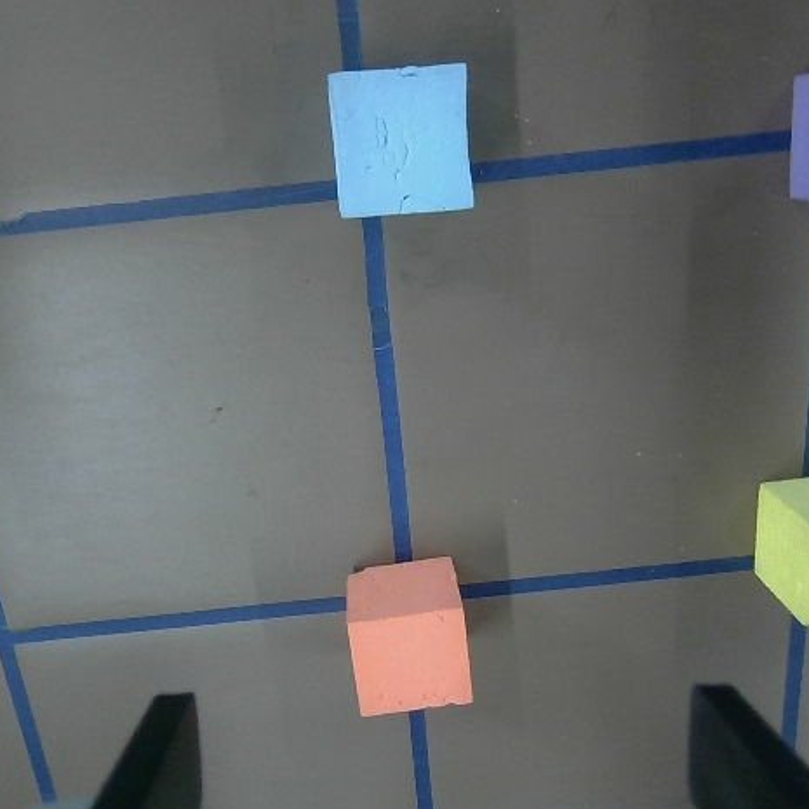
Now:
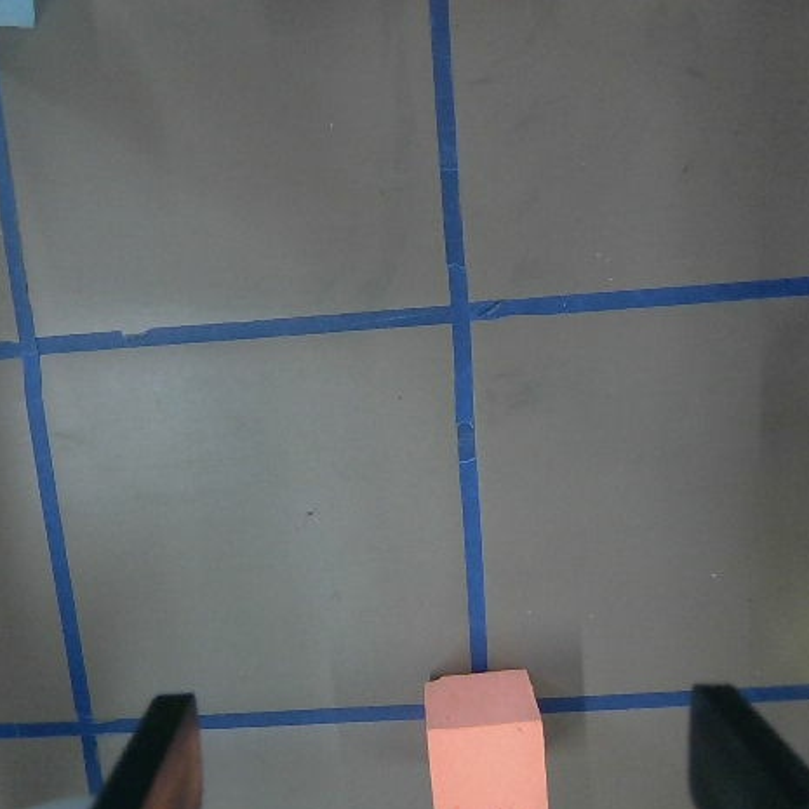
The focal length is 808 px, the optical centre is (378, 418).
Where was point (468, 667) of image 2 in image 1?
[392, 557]
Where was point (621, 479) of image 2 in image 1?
[544, 360]
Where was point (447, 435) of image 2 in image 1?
[360, 320]
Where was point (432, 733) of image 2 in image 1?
[354, 625]
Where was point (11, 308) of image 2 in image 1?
out of view
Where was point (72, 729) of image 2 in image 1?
out of view
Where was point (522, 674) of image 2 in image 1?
[446, 562]
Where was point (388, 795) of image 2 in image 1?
[318, 686]
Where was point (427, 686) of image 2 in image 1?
[349, 578]
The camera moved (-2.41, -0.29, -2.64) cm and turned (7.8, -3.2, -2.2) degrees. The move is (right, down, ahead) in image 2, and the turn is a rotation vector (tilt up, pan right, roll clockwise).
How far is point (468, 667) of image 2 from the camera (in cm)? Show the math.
Same point in image 1: (392, 557)
Lens distortion: small
Corrected for the turn = (392, 557) rotated by (-7.8, 3.2, 2.2) degrees = (431, 676)
Parallax in x = 431 - 468 = -37 px
Pixels from centre = 431 - 378 = 53 px
Depth = (focal length * move right - pixels from centre * move ahead) / parallax = (808 * (-2.41) - 53 * (-2.64)) / (-37) = (-1947.28 - (-139.92)) / (-37) = -1807.36 / (-37) = 48.8 cm
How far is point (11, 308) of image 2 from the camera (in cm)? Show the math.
Same point in image 1: out of view, so can't triangulate
Estimated depth: about 45.4 cm
